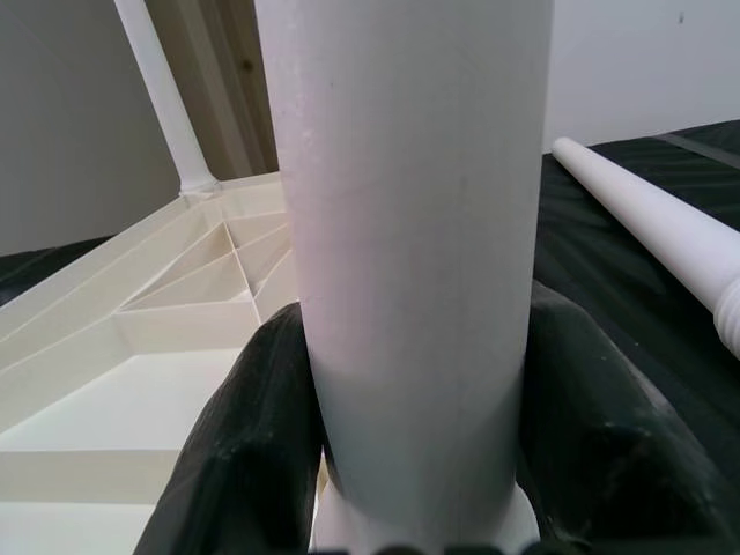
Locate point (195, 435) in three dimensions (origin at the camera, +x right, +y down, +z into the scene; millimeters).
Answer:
(-23, 22, 62)

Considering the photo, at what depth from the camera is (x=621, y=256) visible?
0.318 m

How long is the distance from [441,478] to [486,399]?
1.4 cm

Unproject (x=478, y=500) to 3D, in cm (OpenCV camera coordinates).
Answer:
(1.6, 3.5, 7.1)

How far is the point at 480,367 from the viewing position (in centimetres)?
6.2

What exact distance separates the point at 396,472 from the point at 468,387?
18mm

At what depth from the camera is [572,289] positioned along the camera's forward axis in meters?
0.288

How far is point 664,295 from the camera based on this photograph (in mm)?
263

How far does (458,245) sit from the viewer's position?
5.7 cm

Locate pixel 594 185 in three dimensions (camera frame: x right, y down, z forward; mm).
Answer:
(191, -73, 400)

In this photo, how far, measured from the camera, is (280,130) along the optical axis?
63 mm

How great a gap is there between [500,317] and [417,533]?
38 millimetres

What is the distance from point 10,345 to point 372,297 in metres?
0.303

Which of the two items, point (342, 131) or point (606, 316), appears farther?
point (606, 316)

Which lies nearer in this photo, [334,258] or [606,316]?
[334,258]

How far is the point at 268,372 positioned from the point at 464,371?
2.7 cm

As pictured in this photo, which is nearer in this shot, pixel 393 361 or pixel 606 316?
pixel 393 361

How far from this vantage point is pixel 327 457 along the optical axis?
0.254ft

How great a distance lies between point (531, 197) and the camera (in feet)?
0.199

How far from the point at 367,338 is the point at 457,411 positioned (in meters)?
0.016

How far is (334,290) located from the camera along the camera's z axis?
0.062 metres
